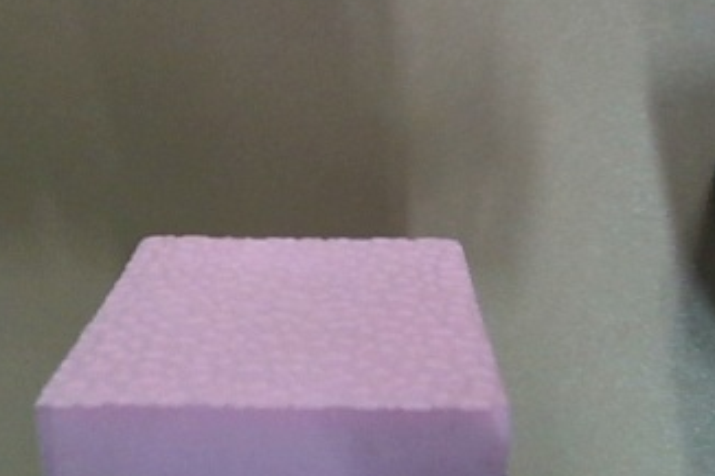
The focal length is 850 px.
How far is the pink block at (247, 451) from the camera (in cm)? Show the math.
True span ≈ 5.8 cm
Edges: (42, 451), (507, 451)
Span in the image = 507 - 42 = 465 px
Depth = focal length · true span / span in the image = 850 · 5.8 / 465 = 10.6 cm
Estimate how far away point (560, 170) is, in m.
0.187
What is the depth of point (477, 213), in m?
0.192
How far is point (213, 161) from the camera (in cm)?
19.9
